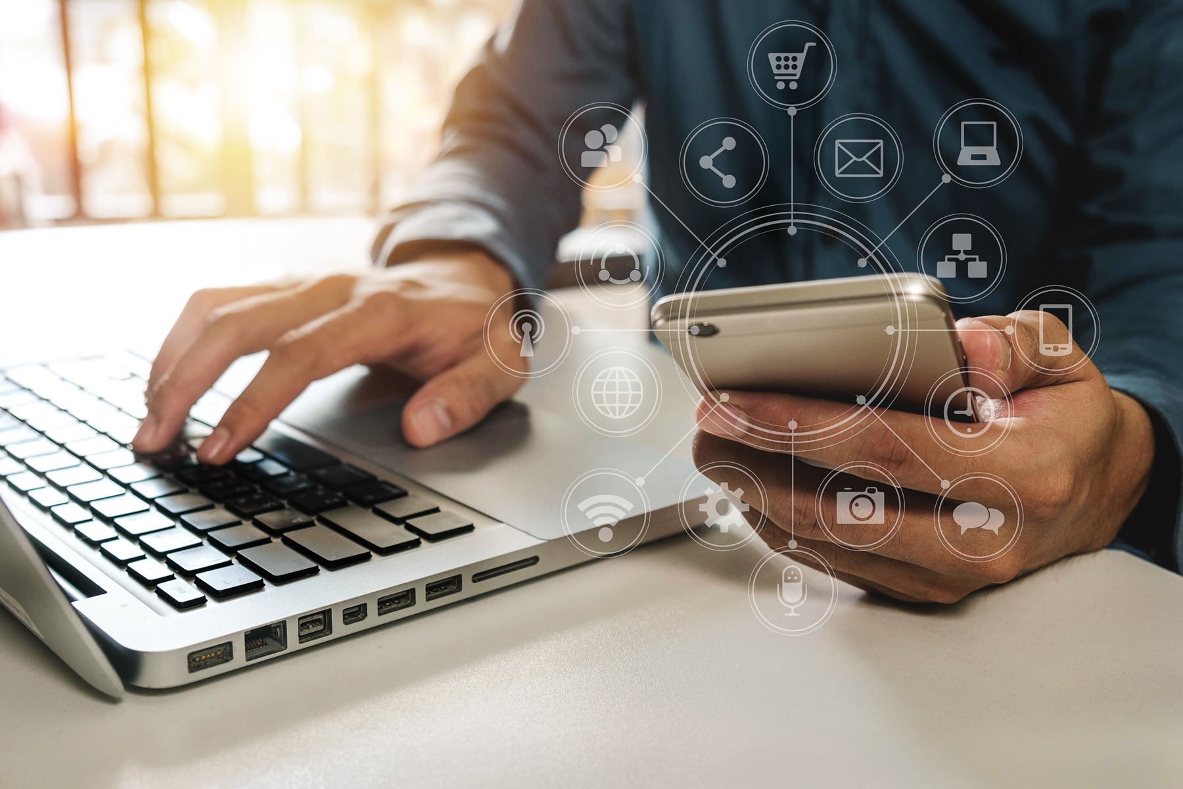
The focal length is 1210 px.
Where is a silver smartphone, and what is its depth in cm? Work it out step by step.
Position in the image: (823, 341)
Edges: (653, 327), (963, 353)
Apparent size = √((963 - 653)² + (353 - 327)²) = 311 px
True size ≈ 11.8 cm
Depth = focal length · true size / apparent size = 1210 · 11.8 / 311 = 45.9 cm
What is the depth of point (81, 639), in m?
0.448
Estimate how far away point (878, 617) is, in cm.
53.3
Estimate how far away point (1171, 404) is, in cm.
60.5
